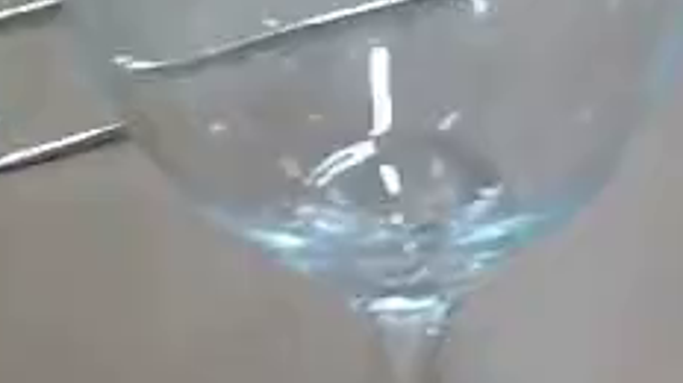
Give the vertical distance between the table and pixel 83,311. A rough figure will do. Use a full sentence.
Measured up from the table, pixel 83,311 is at 0.00 meters.

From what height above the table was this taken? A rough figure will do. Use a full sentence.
The camera is 0.19 meters above the table.

